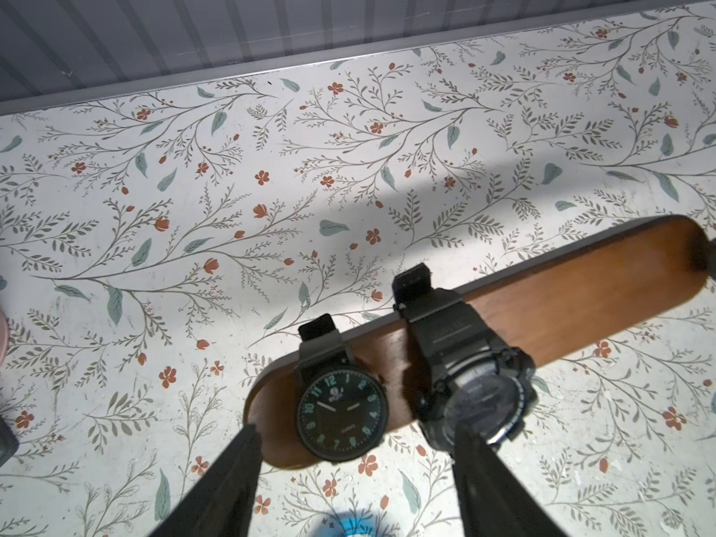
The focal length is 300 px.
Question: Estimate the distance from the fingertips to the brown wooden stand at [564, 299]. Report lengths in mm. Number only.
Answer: 116

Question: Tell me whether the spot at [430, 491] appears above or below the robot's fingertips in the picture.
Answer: below

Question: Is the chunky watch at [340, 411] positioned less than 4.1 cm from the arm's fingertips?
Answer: yep

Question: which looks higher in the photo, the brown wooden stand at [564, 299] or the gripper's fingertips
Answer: the brown wooden stand at [564, 299]

